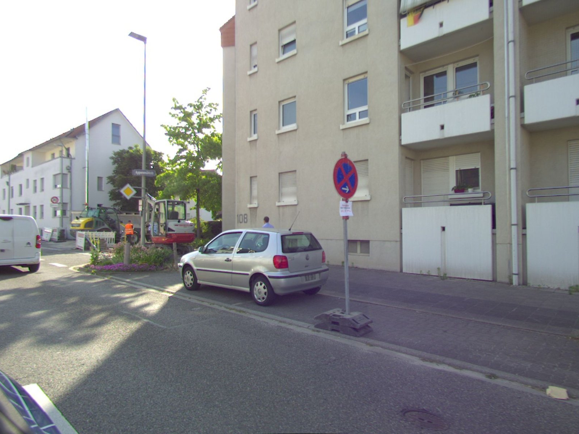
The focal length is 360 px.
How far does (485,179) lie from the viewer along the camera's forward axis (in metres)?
9.92

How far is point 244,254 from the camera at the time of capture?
7432mm

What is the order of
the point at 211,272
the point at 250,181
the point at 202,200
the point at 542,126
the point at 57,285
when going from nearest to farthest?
the point at 211,272 < the point at 542,126 < the point at 57,285 < the point at 250,181 < the point at 202,200

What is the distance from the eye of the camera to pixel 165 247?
16.1 m

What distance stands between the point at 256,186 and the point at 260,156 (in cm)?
120

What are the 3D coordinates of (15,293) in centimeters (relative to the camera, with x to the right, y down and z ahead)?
(-651, 176, 890)

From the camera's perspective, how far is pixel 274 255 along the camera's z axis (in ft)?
21.4

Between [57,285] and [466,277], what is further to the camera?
[57,285]

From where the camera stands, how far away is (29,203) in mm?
41496

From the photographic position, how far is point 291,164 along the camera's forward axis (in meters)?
13.5

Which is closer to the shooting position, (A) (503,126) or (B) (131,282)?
(A) (503,126)

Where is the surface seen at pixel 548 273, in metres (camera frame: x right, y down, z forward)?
(5.81, 1.23, 7.87)

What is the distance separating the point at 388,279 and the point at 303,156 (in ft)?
17.8

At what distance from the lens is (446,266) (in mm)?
9458

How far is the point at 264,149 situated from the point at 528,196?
9.48 metres

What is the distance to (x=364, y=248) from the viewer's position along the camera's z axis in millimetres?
11426

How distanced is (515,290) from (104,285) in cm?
1067

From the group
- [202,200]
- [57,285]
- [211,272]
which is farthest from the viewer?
[202,200]

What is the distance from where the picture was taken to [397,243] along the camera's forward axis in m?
10.5

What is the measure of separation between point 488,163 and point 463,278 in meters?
3.27

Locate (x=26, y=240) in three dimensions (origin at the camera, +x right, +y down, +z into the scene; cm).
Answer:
(-778, 67, 1104)

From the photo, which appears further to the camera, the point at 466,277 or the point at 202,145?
the point at 202,145

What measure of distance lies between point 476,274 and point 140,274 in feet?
31.5
